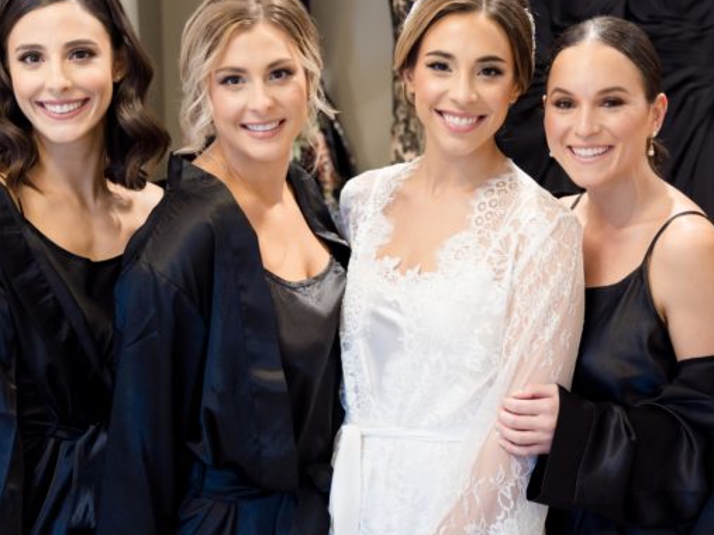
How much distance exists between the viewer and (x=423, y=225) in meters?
1.97

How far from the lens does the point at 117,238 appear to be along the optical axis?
2.11 meters

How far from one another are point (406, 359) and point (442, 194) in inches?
9.7

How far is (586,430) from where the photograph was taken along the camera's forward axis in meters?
1.86

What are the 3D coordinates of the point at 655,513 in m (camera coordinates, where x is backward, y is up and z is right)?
(-1.93, -0.35, 0.42)

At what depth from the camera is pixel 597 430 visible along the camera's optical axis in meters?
1.87

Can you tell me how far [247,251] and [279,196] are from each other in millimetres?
165

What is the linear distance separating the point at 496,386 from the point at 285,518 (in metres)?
0.38

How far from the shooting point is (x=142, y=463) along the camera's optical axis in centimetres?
195

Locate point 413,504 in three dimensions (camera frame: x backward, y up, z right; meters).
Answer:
(-1.91, -0.33, 0.08)

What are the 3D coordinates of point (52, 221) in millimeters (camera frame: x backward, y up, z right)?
(-2051, 67, -445)

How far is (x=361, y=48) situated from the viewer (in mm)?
3415

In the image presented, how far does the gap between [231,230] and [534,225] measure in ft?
1.40

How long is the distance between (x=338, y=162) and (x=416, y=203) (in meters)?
1.10

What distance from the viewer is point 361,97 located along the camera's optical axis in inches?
135

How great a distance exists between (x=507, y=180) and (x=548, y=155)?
1021 millimetres

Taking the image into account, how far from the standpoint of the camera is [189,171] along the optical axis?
201 centimetres

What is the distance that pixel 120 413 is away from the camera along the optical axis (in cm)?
196
